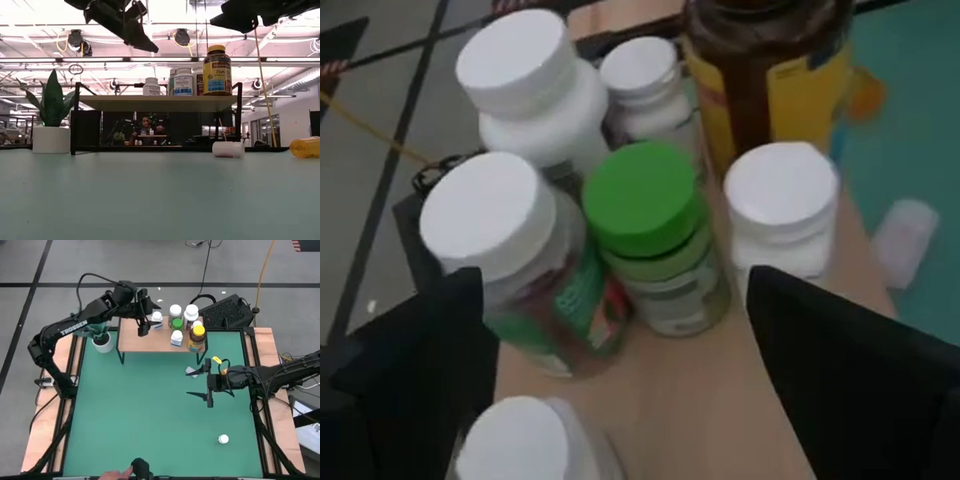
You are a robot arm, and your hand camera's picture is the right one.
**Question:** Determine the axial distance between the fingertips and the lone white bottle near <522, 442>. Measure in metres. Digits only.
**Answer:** 0.034

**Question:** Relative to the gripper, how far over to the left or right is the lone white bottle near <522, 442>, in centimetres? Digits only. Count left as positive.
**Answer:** 2.7

